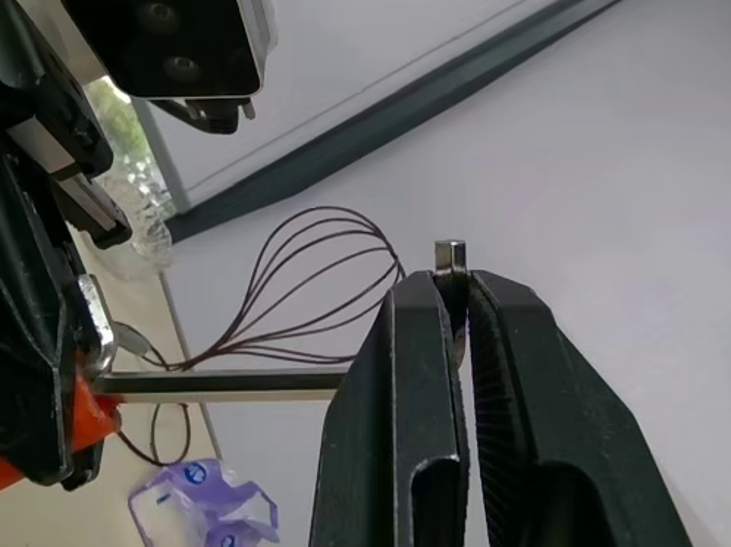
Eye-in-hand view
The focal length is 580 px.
Input: Check whether the distance from the camera to the surface at 77,41 exceeds 30 centimetres.
Output: No.
Input: The surface at 339,393 or the surface at 561,74: which one is farther away from the camera?
Output: The surface at 561,74, I'd say.
Input: Estimate how far the surface at 82,44 lies from the surface at 529,374 in the physical scene.
Output: It comes to 13.6 centimetres.
Input: How much further away from here is the surface at 348,115 than the surface at 82,44?
Output: The surface at 348,115 is farther by 75.3 centimetres.
Input: Give me the depth of the surface at 126,453.
Output: Close to 51.5 centimetres.
Input: Estimate the camera's range to the surface at 529,374.
Output: 7.0 centimetres or so.
Input: The surface at 77,41 from the surface at 561,74, distance?
Output: Just about 84.3 centimetres.
